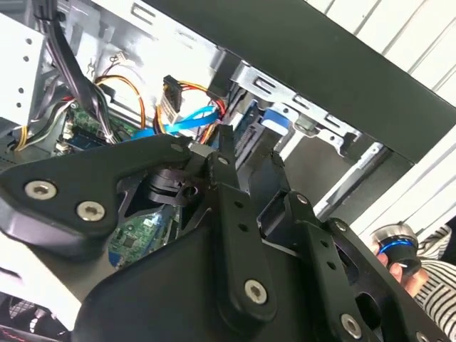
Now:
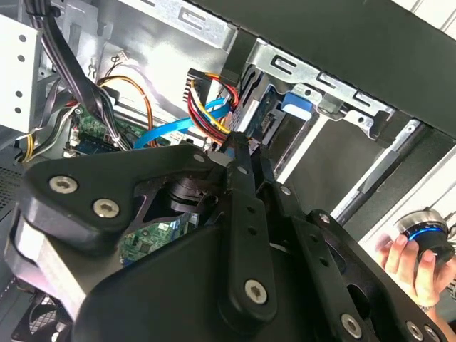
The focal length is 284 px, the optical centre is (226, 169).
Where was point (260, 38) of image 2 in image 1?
[244, 61]
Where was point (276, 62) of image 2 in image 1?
[257, 82]
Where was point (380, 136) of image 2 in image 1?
[348, 154]
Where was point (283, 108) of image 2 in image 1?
[263, 123]
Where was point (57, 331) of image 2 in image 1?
[36, 317]
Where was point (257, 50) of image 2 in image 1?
[241, 71]
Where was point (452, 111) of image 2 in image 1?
[410, 138]
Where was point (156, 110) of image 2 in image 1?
[149, 110]
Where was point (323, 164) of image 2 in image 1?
[302, 174]
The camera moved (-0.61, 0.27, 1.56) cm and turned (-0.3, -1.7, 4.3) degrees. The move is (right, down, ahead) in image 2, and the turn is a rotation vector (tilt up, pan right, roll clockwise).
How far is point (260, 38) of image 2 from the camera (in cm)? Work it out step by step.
In image 1: (244, 61)
Lens distortion: small
With the camera's turn undone = (244, 61) rotated by (0.3, 1.7, -4.3) degrees = (244, 58)
Shift in y = 58 - 38 = 20 px
Pixels from centre = 58 - 169 = -111 px
Depth = (focal length * move down - pixels from centre * move ahead) / shift = (284 * 0.27 - (-111) * 1.56) / 20 = (76.68 - (-173.16)) / 20 = 249.84 / 20 = 12.5 cm
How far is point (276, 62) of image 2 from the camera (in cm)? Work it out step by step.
In image 1: (257, 82)
Lens distortion: small
With the camera's turn undone = (257, 82) rotated by (0.3, 1.7, -4.3) degrees = (259, 78)
Shift in x = 259 - 276 = -17 px
Pixels from centre = 259 - 226 = 33 px
Depth = (focal length * move right - pixels from centre * move ahead) / shift = (284 * (-0.61) - 33 * 1.56) / (-17) = (-173.24 - 51.48) / (-17) = -224.72 / (-17) = 13.2 cm
